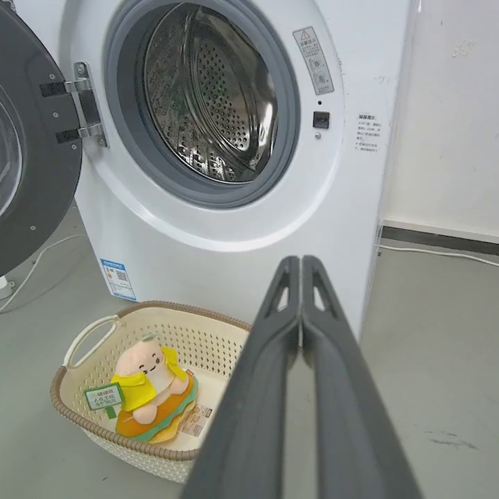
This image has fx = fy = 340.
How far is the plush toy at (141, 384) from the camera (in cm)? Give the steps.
Physical size: about 13.7 cm
Edges: (120, 357), (171, 424)
Apparent size = sqrt((171 - 120)^2 + (424 - 357)^2) = 84 px
Depth = focal length * physical size / apparent size = 340 * 13.7 / 84 = 55.5 cm
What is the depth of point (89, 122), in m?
0.587
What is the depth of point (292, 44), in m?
0.432
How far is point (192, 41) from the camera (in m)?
0.677
